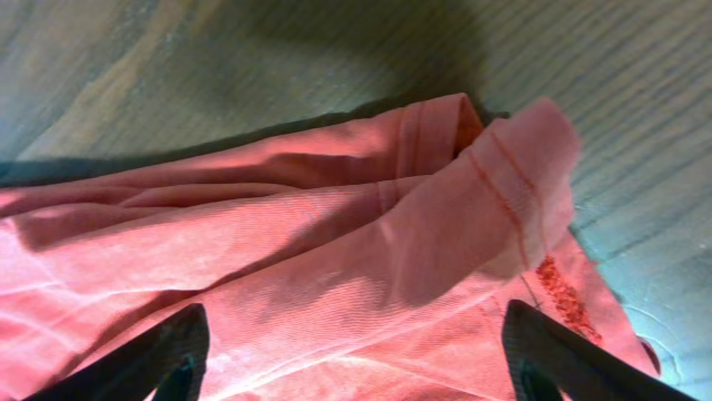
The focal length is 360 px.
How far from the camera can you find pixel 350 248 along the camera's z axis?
127 mm

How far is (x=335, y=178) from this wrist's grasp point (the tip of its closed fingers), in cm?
6.3

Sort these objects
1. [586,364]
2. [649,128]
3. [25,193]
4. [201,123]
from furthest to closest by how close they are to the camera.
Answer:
[25,193] → [201,123] → [649,128] → [586,364]

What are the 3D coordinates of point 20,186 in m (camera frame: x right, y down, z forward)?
(-0.160, -0.006, 0.172)

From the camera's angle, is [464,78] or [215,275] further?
[215,275]

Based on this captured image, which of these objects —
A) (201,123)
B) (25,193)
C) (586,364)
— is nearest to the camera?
(586,364)

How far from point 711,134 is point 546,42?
6.4cm

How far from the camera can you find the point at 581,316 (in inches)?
5.60

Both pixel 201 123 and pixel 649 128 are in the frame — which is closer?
pixel 649 128

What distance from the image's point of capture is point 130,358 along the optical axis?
6.8 centimetres

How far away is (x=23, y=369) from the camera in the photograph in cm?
20.8

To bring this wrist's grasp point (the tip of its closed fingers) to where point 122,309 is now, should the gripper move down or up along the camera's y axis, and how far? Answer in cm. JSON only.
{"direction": "down", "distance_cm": 1.9}

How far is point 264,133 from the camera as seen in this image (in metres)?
0.144

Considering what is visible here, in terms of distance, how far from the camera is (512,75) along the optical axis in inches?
4.83

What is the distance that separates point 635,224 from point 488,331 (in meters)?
0.070

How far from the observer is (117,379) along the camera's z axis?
6.4 centimetres

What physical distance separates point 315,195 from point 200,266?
0.061 meters

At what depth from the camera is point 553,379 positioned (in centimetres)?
7.9

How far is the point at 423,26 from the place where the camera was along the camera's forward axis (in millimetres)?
122

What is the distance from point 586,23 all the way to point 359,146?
0.083m

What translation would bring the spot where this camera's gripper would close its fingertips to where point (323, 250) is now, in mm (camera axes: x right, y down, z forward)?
(-11, -16, 38)

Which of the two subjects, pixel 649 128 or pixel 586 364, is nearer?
pixel 586 364

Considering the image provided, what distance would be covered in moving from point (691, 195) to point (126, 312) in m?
0.245

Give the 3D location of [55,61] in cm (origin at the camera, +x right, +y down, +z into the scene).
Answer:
(-12.2, -5.6, 14.6)

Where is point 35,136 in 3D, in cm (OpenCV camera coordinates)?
(-14.3, -2.8, 16.1)

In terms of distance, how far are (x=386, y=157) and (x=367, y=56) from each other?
0.036 m

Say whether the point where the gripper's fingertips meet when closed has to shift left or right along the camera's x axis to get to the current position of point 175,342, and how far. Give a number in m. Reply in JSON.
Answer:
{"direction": "left", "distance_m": 0.041}
